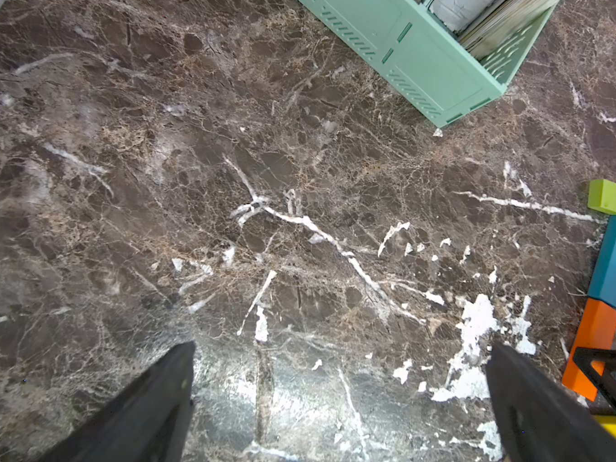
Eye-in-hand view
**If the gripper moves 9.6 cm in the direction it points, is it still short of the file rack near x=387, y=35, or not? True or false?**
True

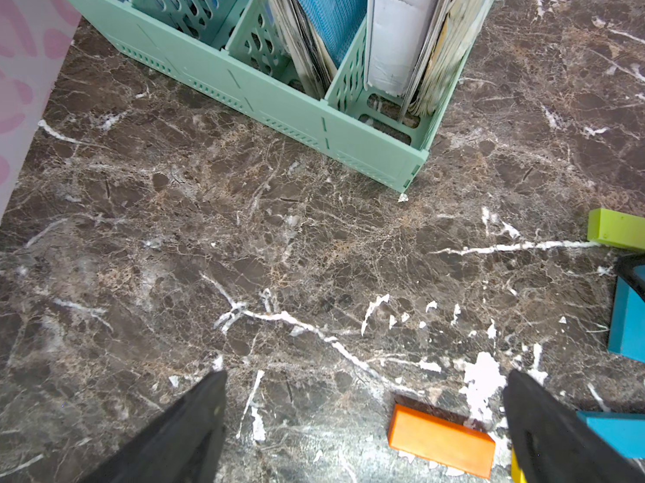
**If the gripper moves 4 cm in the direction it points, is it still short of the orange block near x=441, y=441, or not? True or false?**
True

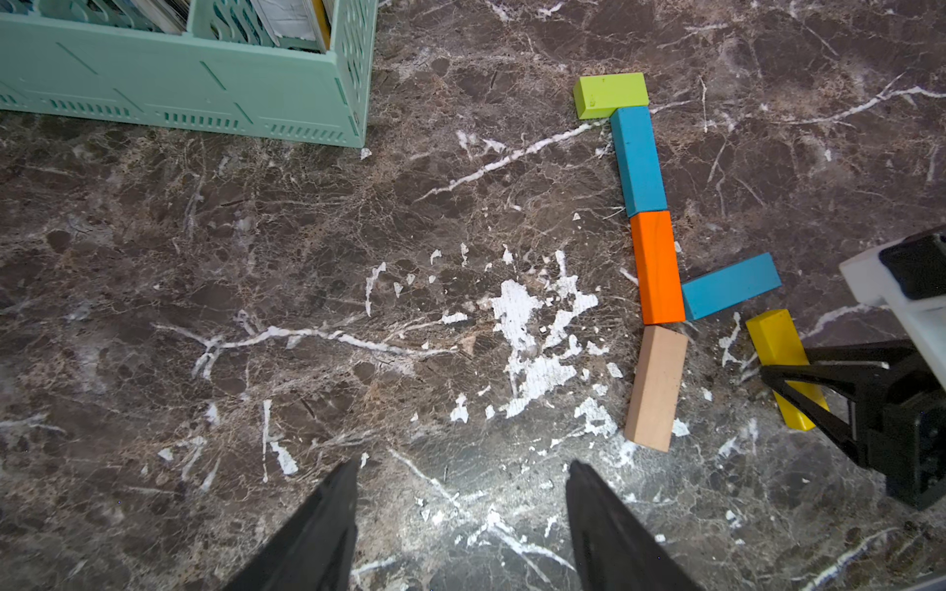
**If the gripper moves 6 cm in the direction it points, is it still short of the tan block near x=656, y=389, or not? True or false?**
True

